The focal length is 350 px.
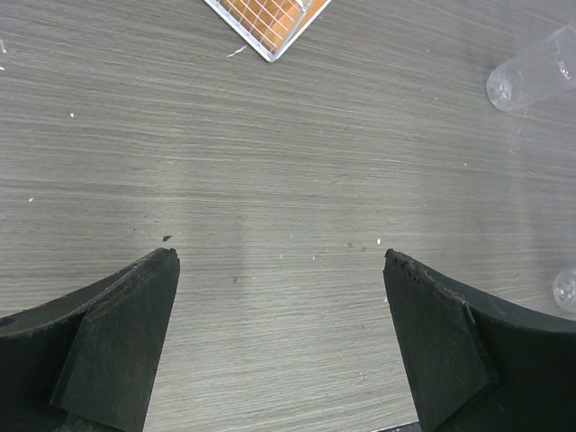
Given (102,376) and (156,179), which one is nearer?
(102,376)

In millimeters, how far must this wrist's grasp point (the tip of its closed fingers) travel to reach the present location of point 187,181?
185

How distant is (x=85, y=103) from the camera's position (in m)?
0.28

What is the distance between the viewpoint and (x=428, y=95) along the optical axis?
0.44 meters

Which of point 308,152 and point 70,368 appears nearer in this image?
point 70,368

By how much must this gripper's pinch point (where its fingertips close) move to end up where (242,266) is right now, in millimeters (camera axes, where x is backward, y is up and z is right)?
(-166, -25, -38)

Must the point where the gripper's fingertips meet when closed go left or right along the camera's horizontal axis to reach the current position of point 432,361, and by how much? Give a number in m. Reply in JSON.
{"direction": "right", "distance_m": 0.045}

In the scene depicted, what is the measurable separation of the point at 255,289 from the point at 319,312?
69 mm

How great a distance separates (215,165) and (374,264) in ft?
0.63

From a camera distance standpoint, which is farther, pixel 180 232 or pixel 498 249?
pixel 498 249

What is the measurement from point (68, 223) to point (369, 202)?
27.8 centimetres

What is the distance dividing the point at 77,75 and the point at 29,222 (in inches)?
4.85

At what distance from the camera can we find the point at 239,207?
0.32 meters

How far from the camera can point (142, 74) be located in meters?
0.30

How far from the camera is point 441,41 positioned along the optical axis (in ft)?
1.50

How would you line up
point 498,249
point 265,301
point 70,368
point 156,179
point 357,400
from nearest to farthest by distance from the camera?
point 70,368 → point 156,179 → point 265,301 → point 357,400 → point 498,249

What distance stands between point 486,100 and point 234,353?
45.7 centimetres

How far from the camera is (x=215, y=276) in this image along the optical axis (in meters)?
0.30

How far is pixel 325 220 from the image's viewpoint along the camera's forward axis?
0.35 metres

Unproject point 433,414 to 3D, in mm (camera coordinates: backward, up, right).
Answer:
(-102, -57, 42)

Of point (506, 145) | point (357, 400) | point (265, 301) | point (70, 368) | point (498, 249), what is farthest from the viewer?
point (506, 145)

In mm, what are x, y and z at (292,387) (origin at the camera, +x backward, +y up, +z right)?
(-319, -154, 4)

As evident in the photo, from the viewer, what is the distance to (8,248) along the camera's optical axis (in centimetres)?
24.9

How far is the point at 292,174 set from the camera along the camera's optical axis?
1.138ft

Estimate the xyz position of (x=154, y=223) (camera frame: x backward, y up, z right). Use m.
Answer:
(-0.290, -0.005, -0.111)

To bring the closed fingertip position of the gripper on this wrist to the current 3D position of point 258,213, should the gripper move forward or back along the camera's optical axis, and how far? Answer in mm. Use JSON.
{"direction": "forward", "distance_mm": 179}

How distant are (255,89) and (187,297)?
0.20 m
